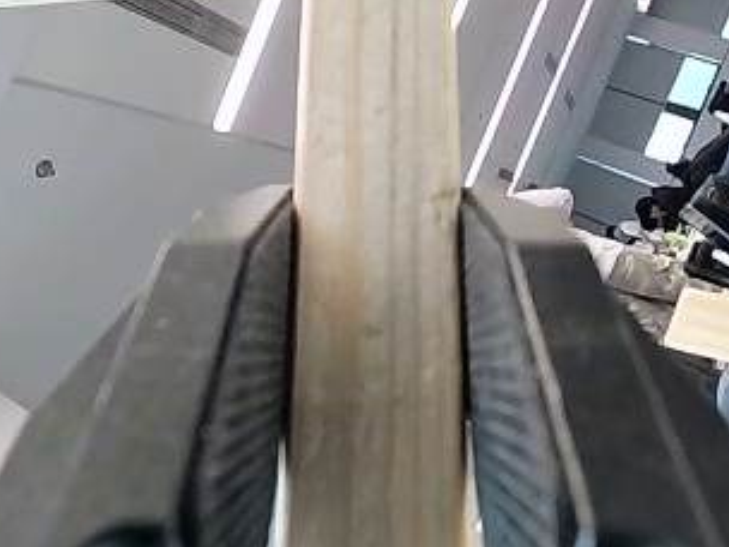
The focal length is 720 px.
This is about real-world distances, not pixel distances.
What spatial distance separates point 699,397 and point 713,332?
0.575ft

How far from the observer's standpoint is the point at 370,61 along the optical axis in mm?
98

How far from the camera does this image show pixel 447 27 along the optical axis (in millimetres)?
100

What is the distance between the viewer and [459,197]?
0.304ft

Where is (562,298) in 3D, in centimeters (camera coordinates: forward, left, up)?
(6.9, -1.9, -0.2)

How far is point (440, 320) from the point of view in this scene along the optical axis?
91 mm

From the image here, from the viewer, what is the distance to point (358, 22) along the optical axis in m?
0.099

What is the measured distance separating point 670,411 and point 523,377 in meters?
0.012

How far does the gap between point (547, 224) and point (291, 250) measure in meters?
0.032

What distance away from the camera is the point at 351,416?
0.292 feet

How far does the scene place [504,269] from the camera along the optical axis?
7.5 centimetres

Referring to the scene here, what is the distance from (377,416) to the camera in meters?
0.089

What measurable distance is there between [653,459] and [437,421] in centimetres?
3.3

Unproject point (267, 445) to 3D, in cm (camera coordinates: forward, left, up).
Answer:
(8.3, 1.1, -1.9)

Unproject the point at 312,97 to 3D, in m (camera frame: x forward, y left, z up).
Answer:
(0.097, 0.007, 0.024)

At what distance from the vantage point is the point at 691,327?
22.5 centimetres
